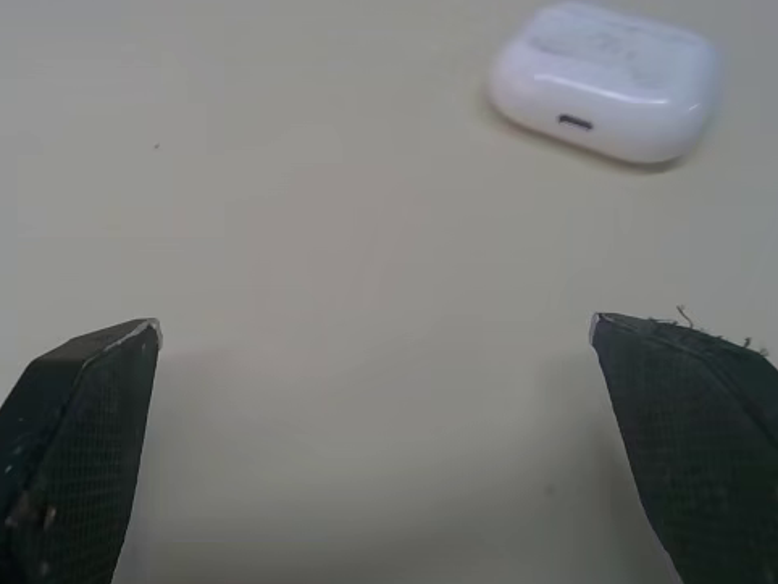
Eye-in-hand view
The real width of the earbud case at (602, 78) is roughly 5.2 cm.
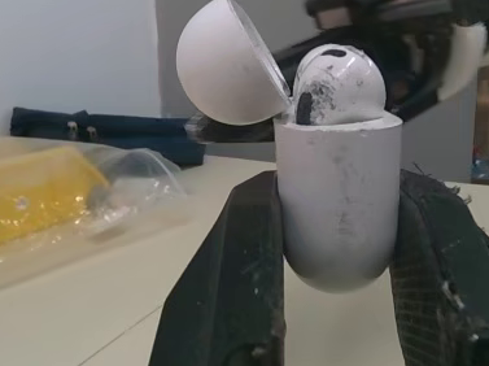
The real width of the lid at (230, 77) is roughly 1.7 cm.
